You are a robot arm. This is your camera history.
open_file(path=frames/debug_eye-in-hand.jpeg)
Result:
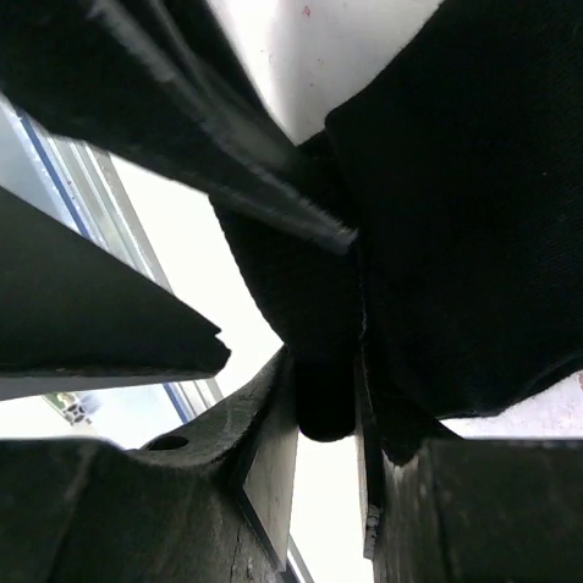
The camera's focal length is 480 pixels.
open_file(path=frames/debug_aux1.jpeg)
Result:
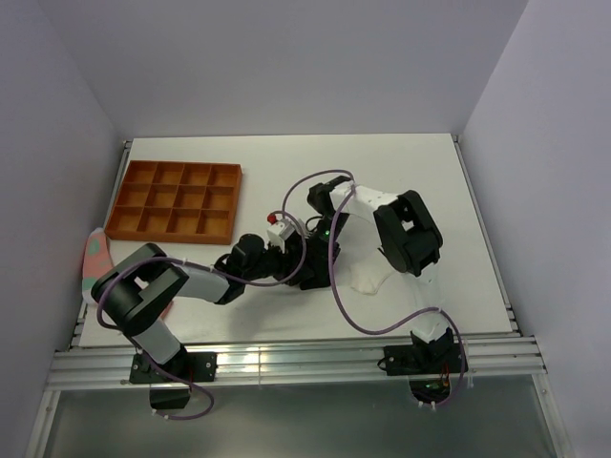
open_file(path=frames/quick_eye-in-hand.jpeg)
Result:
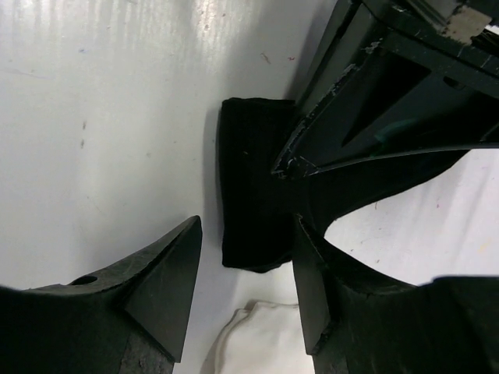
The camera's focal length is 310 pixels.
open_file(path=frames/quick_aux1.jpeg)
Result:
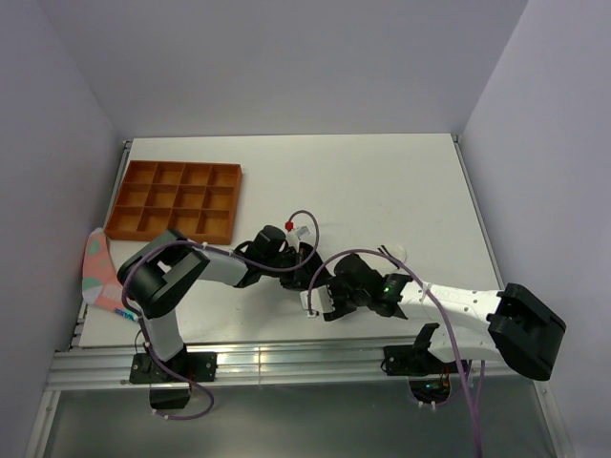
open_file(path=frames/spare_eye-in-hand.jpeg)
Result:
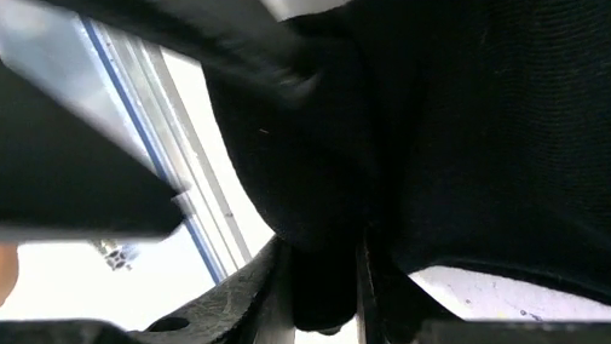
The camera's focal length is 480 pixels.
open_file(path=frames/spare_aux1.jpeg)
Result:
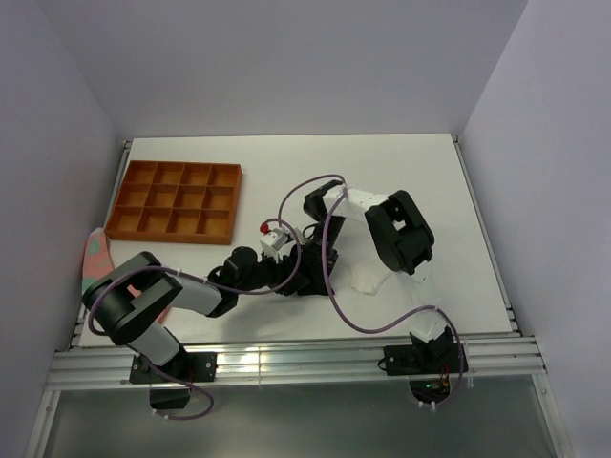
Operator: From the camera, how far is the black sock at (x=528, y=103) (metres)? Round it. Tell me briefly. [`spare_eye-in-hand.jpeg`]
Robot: 0.09 m or so.
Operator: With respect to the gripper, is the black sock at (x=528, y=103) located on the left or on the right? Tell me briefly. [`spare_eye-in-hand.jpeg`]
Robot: Hmm, right.
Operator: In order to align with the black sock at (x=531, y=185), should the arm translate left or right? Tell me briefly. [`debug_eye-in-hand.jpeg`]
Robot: From what I can see, right.
